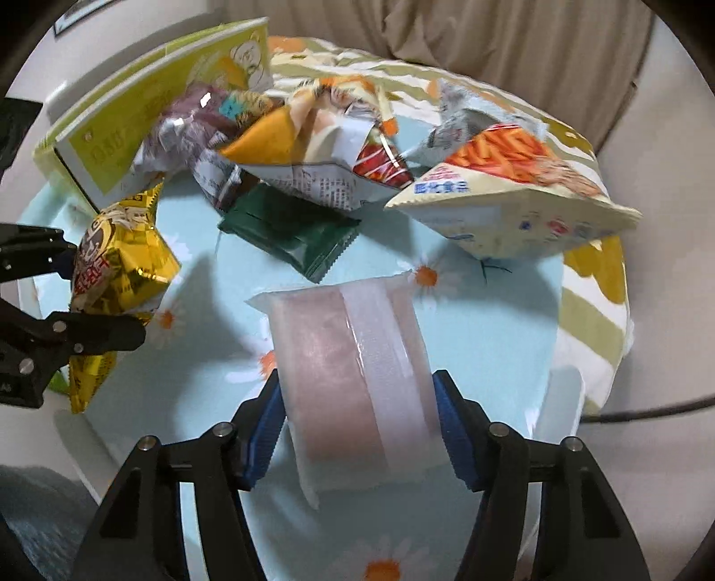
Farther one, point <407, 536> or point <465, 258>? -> Point <465, 258>.
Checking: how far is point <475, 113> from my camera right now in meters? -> About 0.16 m.
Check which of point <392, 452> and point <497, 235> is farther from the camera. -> Point <497, 235>.
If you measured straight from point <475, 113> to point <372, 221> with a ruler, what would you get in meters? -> About 0.12 m.
